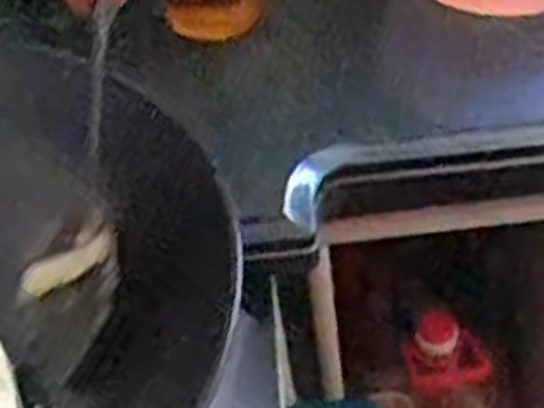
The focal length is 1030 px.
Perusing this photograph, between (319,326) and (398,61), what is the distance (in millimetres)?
278

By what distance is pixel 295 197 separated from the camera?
2.573ft

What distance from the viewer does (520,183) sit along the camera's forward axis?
2.818 feet

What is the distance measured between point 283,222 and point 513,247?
37.2 cm

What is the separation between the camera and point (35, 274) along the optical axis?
638mm

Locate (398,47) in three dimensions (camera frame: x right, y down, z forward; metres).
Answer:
(0.105, -0.129, 0.859)

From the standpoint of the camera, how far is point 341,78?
0.904 m

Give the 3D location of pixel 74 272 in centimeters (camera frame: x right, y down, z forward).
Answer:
(-12.1, 4.3, 63.5)

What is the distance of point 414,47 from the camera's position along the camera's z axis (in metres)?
0.855

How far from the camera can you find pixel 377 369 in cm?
114.8

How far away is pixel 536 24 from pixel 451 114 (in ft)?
0.330

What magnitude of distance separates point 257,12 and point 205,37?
6.1 cm

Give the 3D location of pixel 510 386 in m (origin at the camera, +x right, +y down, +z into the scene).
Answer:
(0.269, 0.205, 1.134)

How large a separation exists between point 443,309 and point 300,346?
183mm

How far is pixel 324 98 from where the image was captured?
0.925 metres

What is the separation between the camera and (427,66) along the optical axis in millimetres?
860

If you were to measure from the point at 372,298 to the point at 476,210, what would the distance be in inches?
10.48

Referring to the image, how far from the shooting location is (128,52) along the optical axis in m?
0.971
